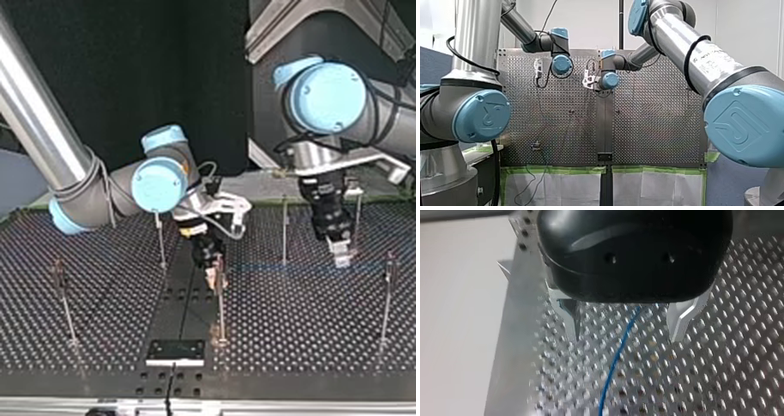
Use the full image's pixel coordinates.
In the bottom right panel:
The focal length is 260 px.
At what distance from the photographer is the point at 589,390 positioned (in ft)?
0.937

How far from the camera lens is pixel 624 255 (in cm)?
8.2

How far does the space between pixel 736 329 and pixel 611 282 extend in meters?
0.269

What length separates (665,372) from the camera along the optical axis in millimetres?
289

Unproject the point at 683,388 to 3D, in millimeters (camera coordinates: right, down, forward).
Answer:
(85, 74, 281)

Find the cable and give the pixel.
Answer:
(616, 360)

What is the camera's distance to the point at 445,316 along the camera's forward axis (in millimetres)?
374

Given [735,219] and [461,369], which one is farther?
[735,219]

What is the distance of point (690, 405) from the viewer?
272 mm

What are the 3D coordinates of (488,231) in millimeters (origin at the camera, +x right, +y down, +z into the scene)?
(-209, -159, 476)

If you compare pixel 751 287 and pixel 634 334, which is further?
pixel 751 287

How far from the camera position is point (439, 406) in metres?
0.302

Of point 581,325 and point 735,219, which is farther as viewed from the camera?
point 735,219

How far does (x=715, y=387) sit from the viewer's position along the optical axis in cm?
28.0

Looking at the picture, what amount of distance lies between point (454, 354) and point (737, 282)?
380mm

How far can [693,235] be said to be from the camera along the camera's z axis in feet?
0.257

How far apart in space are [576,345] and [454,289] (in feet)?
0.751

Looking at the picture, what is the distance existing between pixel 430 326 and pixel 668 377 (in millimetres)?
327
